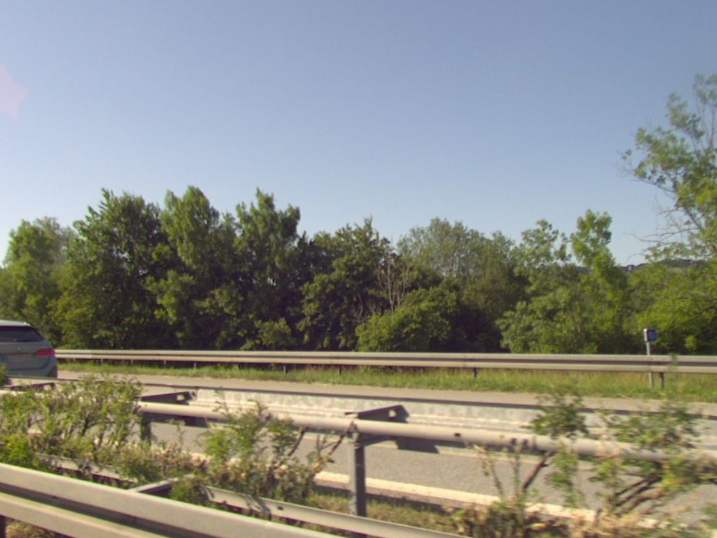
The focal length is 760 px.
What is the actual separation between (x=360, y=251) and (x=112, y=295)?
694 inches

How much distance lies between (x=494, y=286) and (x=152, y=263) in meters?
25.2

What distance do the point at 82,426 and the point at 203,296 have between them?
4334 centimetres

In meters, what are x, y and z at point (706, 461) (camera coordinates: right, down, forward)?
(1.25, 0.68, 2.79)

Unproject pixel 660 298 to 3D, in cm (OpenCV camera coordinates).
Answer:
(1262, 124, 3282)

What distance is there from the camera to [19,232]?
57.7 m

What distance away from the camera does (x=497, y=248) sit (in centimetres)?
5809

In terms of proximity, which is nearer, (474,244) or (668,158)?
(668,158)

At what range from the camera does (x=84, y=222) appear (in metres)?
54.0

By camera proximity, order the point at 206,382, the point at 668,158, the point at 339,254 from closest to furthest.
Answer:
the point at 206,382, the point at 668,158, the point at 339,254

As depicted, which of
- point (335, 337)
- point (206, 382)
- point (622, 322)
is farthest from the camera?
point (335, 337)

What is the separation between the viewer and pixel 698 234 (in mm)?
35679

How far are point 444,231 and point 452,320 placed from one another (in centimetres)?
998

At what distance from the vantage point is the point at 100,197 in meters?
56.1

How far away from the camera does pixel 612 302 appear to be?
35992mm

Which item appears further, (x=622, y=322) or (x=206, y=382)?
(x=622, y=322)

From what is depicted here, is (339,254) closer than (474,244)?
Yes

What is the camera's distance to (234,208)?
52.0 meters

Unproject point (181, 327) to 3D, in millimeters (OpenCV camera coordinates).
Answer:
(-12389, 3934, 52212)

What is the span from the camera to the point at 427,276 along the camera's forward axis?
178 feet

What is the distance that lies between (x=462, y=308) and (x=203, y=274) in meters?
18.1

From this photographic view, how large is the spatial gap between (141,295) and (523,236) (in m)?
28.5

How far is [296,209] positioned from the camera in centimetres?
5244
